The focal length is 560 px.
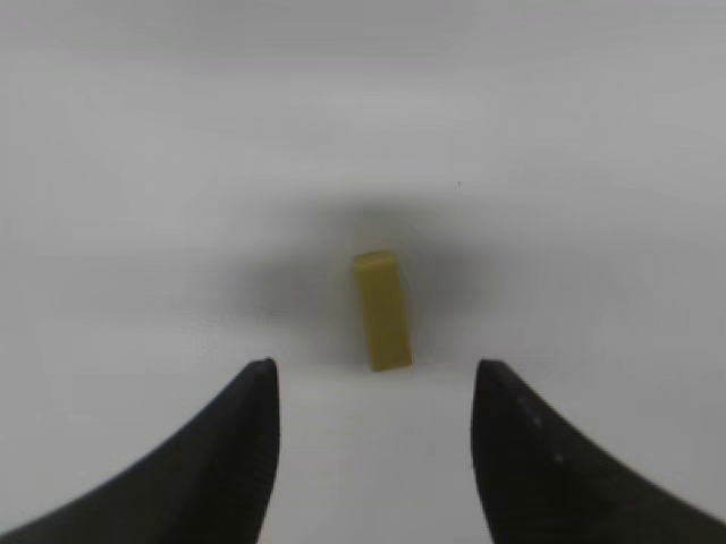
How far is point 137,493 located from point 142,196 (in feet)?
0.390

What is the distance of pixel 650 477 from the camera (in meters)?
0.188

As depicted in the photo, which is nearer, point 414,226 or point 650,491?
point 650,491

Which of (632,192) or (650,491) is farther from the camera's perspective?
(632,192)

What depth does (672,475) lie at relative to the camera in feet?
0.613

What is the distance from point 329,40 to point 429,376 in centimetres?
11.0

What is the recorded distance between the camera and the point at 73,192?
0.172 m

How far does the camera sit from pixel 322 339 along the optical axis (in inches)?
7.07

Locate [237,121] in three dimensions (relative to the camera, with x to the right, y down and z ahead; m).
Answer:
(-0.038, -0.040, 0.170)

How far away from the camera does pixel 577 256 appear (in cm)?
17.8

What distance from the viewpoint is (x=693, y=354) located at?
182mm

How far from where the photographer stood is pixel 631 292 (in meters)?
0.179

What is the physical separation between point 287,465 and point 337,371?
0.115 ft

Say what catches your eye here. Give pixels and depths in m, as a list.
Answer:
- eraser (382, 309): 0.163 m

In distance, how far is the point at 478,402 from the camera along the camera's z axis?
0.114 meters

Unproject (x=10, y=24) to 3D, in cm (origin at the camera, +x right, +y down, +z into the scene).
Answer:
(-10.4, -6.8, 16.6)

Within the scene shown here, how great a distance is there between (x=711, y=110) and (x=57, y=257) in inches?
8.15
